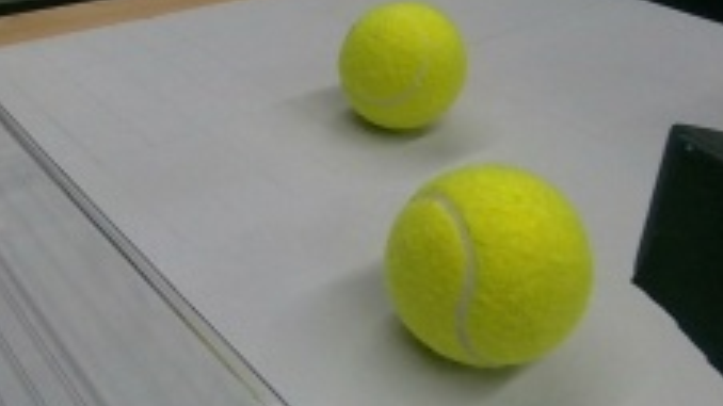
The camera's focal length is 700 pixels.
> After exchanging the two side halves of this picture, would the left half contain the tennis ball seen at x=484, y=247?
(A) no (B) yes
(B) yes
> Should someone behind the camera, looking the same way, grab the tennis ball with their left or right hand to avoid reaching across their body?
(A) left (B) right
(B) right
